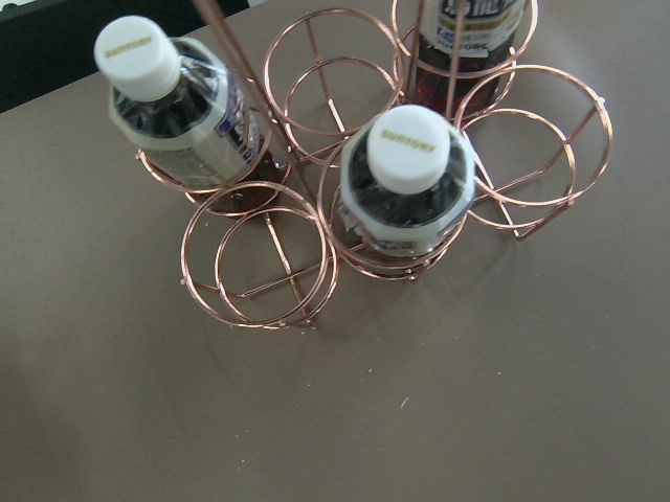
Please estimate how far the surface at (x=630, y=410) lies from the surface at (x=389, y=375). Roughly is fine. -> 18 cm
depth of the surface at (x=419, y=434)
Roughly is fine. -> 37 cm
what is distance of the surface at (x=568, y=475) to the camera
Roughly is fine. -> 35 cm
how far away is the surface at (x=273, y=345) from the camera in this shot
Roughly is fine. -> 39 cm
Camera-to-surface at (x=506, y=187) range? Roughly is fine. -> 39 cm
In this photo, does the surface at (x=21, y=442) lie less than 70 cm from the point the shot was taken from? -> Yes
